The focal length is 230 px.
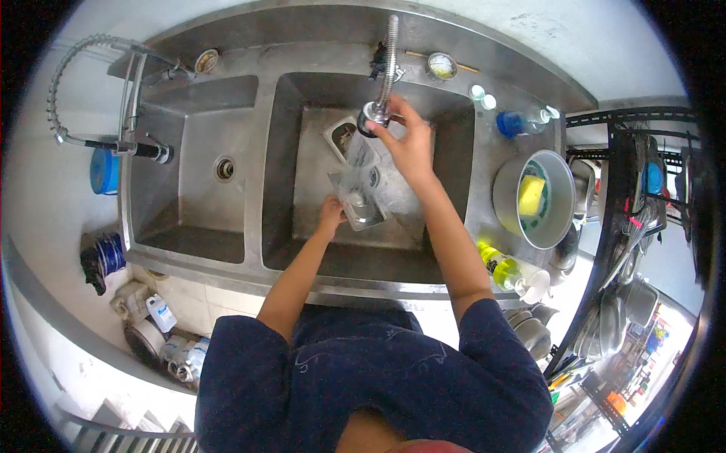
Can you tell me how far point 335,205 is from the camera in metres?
0.576

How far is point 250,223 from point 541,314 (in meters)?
1.219

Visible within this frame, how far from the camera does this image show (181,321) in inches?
61.60

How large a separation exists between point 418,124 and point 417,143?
0.088 feet

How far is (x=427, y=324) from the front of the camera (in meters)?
0.567

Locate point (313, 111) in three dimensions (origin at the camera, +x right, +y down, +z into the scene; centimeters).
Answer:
(-15.1, -42.3, 74.2)

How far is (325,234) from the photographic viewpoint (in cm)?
52.3

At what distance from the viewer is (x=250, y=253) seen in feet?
1.805

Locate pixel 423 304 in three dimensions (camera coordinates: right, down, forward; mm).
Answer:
(180, 197, 576)

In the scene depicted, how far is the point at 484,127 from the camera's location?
1.617ft

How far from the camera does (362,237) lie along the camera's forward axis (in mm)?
873

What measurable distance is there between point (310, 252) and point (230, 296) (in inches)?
54.48

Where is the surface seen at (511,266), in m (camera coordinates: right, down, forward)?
(0.363, 0.083, 0.449)

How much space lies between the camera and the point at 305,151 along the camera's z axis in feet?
2.679

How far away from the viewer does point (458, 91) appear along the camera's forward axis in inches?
18.74

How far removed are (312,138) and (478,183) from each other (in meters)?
0.574
